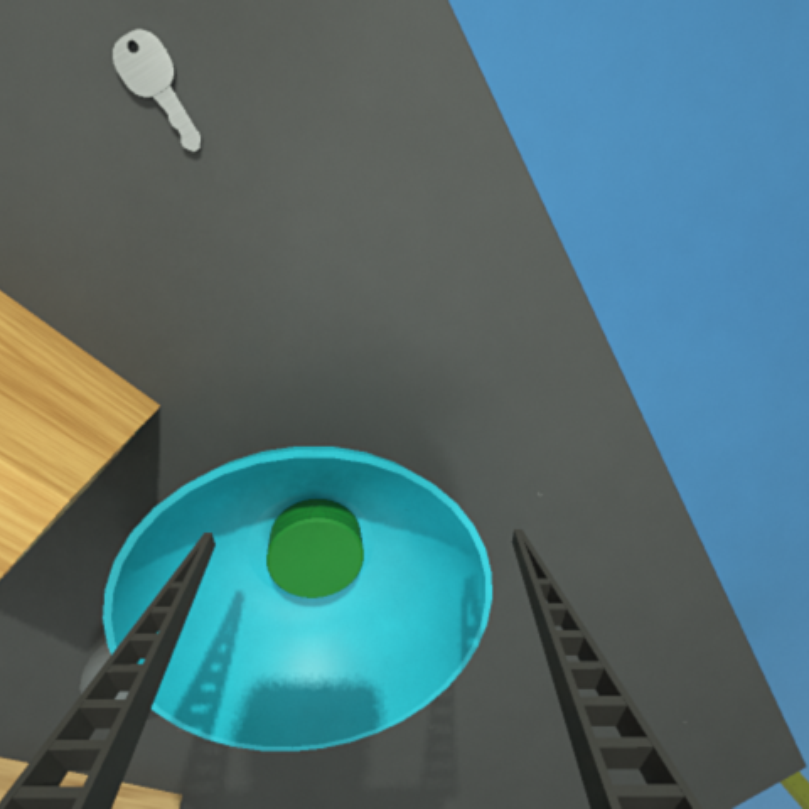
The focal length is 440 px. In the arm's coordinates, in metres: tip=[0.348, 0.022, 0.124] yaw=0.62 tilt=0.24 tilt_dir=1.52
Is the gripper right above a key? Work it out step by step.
Key: at (154, 80)
Going straight down, the gripper lands at: (350, 460)
Error right in the image ≈ -0.064 m
Error up in the image ≈ 0.150 m
Image right, in the arm's axes = (cos(yaw), sin(yaw)) = (cos(0.62), sin(0.62)) = (0.814, 0.581)
Image up, in the arm's axes = (-sin(yaw), cos(yaw)) = (-0.581, 0.814)
Move = error right * image right + error up * image up = -0.064 * (0.814, 0.581) + 0.150 * (-0.581, 0.814) = (-0.139, 0.085) m
New position = tip + move = (0.348, 0.022) + (-0.139, 0.085) = (0.209, 0.107) m
Length of the move = sqrt((-0.139)^2 + 0.085^2) = 0.163 m
Lined up (within 0.02 m)? 0.163 >= 0.02, so no
